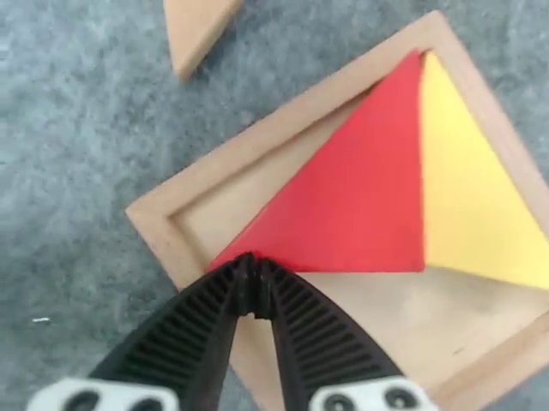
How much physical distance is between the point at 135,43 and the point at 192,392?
0.111 meters

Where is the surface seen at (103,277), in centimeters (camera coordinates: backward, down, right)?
(-13.2, 2.4, -6.1)

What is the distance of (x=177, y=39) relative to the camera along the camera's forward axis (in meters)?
0.122

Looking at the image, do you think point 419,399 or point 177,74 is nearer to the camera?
point 419,399

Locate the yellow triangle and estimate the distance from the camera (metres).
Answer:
(480, 188), 0.130 metres

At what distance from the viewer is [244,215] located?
0.434 ft

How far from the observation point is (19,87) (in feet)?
0.421

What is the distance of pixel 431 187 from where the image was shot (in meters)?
0.129

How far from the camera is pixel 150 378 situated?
7.9 centimetres

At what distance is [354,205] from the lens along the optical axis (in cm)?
12.1

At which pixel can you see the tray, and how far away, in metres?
[274,134], 0.126 metres

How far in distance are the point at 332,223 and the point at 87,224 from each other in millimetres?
82

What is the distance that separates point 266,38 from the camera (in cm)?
13.3

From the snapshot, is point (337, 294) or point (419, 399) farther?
point (337, 294)

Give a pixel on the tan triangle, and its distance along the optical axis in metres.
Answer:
(197, 30), 0.122 metres

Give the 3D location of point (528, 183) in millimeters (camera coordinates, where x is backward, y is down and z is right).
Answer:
(-131, -8, 83)

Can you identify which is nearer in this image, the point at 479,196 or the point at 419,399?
the point at 419,399

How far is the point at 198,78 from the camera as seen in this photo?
0.433 ft

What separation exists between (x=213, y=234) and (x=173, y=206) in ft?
0.054
